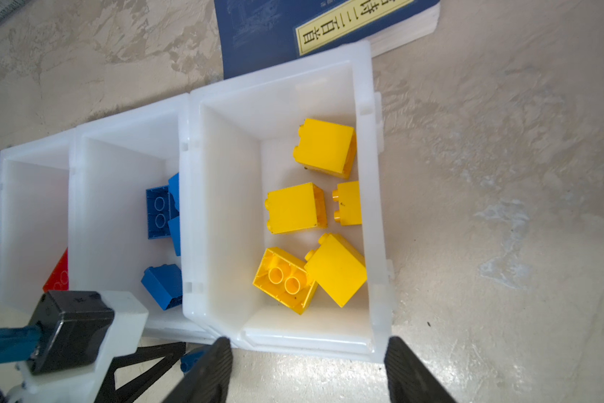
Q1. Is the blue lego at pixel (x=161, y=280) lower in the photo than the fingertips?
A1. No.

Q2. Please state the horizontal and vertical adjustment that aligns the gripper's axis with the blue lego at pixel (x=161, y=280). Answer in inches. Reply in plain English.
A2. In the gripper's own frame, pointing the fingers straight at the blue lego at pixel (x=161, y=280) calls for a shift of 5.5 inches left and 2.8 inches down.

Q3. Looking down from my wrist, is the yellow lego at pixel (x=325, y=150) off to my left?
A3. no

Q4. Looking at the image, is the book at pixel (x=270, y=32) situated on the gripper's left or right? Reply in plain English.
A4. For alignment with the book at pixel (x=270, y=32), the direction of travel is left.

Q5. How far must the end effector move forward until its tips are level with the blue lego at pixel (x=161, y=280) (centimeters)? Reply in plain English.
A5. For the fingertips to be even with the blue lego at pixel (x=161, y=280), the arm must advance 12.3 centimeters.

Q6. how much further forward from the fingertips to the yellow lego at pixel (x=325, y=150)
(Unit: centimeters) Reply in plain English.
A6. Along the tool axis, the yellow lego at pixel (x=325, y=150) sits beyond the tool tip by 12.3 centimeters.

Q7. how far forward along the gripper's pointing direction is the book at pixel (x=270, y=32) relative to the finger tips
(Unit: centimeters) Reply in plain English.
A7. Ignoring sideways offset, the book at pixel (x=270, y=32) is ahead of the fingertips along the gripper's pointing direction by 21.1 centimeters.

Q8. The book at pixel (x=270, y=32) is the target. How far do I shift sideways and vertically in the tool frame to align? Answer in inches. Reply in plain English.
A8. In gripper coordinates, pointing the fingers straight at the book at pixel (x=270, y=32) calls for a shift of 1.3 inches left and 4.9 inches up.

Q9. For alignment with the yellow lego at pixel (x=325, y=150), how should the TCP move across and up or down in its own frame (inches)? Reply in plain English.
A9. The sideways and vertical offset from the gripper's axis to the yellow lego at pixel (x=325, y=150) is 0.6 inches right and 1.7 inches up.

